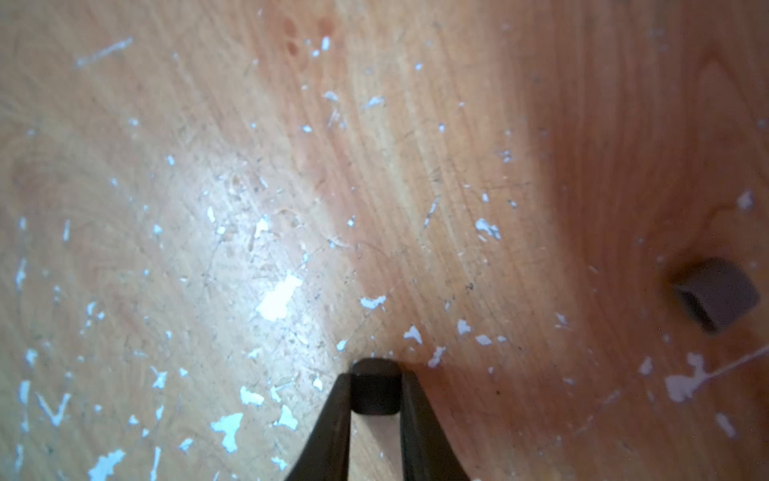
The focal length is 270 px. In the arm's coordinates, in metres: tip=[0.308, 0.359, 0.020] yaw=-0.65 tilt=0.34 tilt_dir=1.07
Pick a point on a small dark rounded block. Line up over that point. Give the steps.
Small dark rounded block: at (375, 393)
Spot straight below the gripper: (378, 388)
Gap right in the image: about 0.000 m
Gap up in the image: about 0.000 m
Image right, in the arm's axes = (cos(yaw), sin(yaw)) = (cos(-0.65), sin(-0.65)) = (0.796, -0.605)
Image up, in the arm's axes = (-sin(yaw), cos(yaw)) = (0.605, 0.796)
Move = gap right * image right + gap up * image up = 0.000 * (0.796, -0.605) + 0.000 * (0.605, 0.796) = (0.000, 0.000) m
Goal = tip + move = (0.308, 0.359) + (0.000, 0.000) = (0.308, 0.359) m
Distance to move = sqrt(0.000^2 + 0.000^2) = 0.000 m
Already lined up (within 0.02 m)? 0.000 < 0.02, so yes
